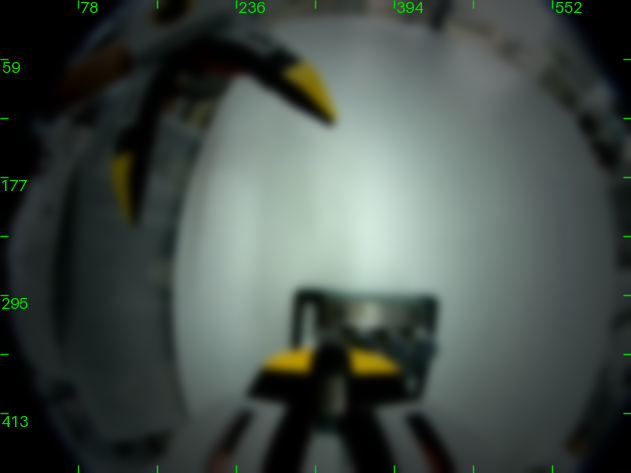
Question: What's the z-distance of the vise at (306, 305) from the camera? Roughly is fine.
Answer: 7 in, roughly.

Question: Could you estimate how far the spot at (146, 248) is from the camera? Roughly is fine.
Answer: The camera is 8 in from the spot at (146, 248).

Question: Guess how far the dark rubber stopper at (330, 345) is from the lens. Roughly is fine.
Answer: The camera is 5 in from the dark rubber stopper at (330, 345).

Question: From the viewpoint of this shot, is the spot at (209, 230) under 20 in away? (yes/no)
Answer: yes

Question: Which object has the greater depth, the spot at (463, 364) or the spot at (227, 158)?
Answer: The spot at (227, 158) is further.

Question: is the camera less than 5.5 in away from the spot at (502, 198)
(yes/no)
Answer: no

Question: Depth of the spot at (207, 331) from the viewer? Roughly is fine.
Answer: Its depth is about 8 in.

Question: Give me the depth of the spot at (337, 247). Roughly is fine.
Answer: The camera is 8 in from the spot at (337, 247).

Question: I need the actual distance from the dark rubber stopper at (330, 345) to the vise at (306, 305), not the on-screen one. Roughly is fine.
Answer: Close to 3 in.

